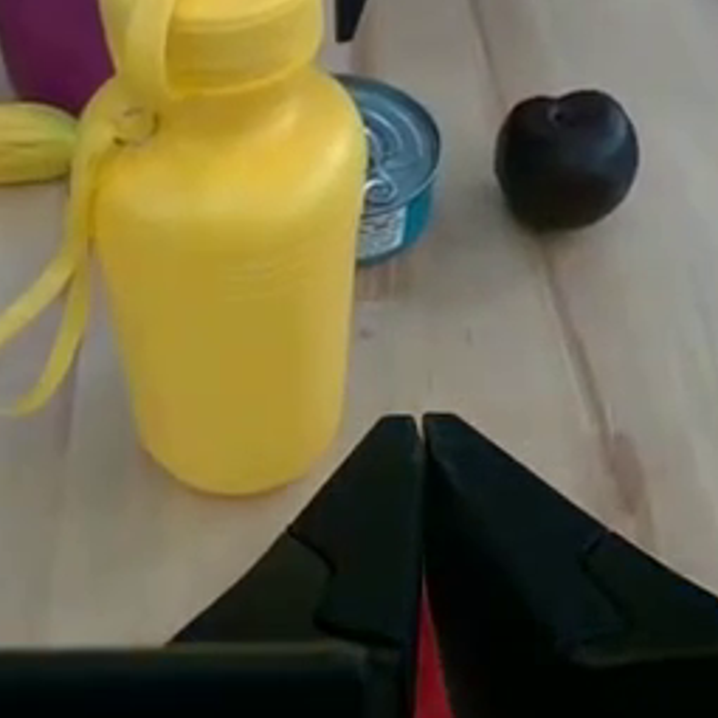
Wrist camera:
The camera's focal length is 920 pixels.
estimated width of the dark plum:
5.5cm
